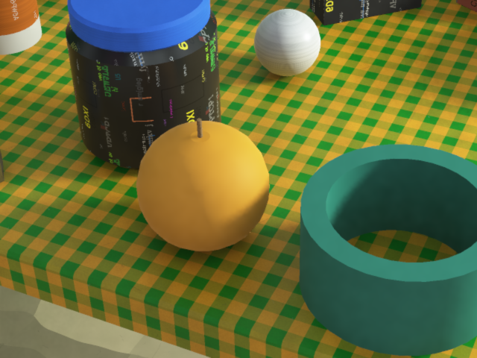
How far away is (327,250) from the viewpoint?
45.3 centimetres

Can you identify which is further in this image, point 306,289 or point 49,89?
point 49,89

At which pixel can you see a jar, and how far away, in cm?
(141,71), 53.1 cm

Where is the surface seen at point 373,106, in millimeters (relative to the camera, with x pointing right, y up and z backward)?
(84, 45, -625)

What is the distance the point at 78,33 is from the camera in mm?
539

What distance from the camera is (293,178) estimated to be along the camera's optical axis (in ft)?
1.87

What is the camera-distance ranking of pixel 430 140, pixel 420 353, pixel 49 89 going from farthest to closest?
pixel 49 89
pixel 430 140
pixel 420 353

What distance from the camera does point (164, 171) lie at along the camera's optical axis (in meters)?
0.49

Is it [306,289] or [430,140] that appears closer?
[306,289]

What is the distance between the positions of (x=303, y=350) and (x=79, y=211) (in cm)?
15.7

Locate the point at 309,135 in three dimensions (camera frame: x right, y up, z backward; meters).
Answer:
(0.043, 0.026, -0.603)

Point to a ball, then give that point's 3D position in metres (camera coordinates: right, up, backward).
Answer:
[287, 42], at (0.030, 0.085, -0.625)

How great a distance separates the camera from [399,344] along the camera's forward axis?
0.46m

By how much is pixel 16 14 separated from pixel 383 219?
297 mm

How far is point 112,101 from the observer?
54.7 cm

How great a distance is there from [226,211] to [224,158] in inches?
1.02

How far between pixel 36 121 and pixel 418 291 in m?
0.29

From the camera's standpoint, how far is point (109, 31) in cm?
52.2

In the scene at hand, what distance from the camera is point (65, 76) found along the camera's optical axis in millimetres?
661
